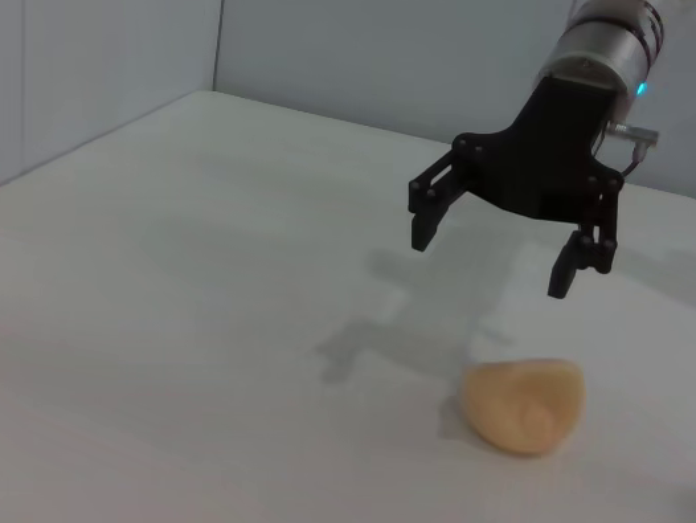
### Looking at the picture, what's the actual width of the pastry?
The pastry: about 6 cm.

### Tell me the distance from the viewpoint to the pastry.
I'd say 43 cm.

